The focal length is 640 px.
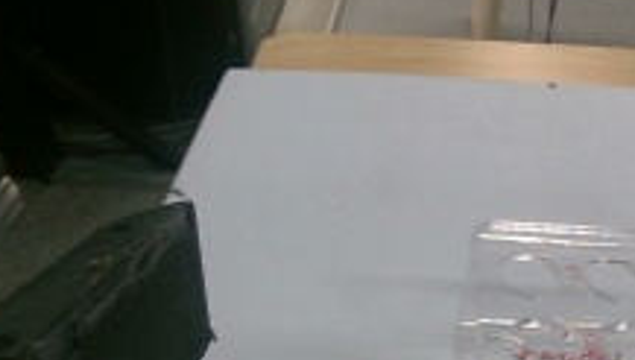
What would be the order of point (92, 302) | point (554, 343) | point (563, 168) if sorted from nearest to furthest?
1. point (92, 302)
2. point (554, 343)
3. point (563, 168)

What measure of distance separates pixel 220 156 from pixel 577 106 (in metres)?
0.21

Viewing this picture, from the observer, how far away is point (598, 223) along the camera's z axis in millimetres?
280

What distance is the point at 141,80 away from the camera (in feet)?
4.62

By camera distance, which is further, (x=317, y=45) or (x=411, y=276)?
(x=317, y=45)

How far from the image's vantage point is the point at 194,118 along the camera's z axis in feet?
4.95

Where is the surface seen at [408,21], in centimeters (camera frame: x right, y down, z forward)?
(31.0, -52.8, 213.8)

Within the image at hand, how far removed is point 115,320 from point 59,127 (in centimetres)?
152.5

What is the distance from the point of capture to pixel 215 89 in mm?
1518

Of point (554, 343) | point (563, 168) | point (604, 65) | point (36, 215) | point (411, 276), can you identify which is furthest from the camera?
point (36, 215)

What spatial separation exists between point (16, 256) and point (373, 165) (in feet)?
3.75

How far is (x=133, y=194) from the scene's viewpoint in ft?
4.68

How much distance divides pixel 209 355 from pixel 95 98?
124.8 centimetres

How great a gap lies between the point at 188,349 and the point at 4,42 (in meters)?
1.38

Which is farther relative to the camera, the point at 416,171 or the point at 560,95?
the point at 560,95

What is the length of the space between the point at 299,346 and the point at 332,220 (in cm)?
7.2

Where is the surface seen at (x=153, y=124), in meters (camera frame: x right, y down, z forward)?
(-0.344, -0.118, 1.473)

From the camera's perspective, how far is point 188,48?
141.3cm

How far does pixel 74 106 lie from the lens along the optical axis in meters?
1.40

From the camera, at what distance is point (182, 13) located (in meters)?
1.37

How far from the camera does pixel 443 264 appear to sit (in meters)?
0.27

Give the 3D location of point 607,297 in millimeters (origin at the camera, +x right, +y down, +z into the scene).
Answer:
(75, 30, 154)

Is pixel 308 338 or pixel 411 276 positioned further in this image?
pixel 411 276
